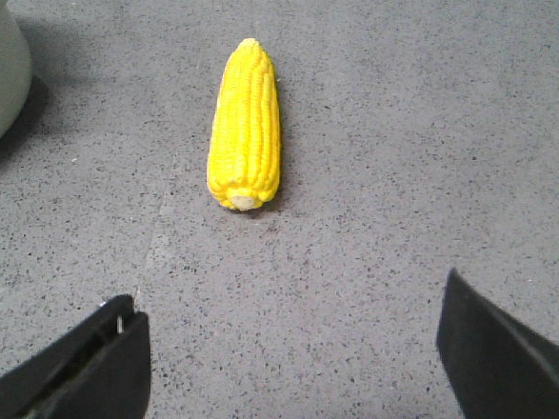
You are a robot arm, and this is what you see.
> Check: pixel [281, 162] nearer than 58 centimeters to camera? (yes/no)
yes
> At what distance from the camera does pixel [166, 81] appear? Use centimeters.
43.4
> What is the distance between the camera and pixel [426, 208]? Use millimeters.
342
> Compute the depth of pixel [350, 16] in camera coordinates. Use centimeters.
48.9
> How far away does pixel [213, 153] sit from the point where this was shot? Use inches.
12.9
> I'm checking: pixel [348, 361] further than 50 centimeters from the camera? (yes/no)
no
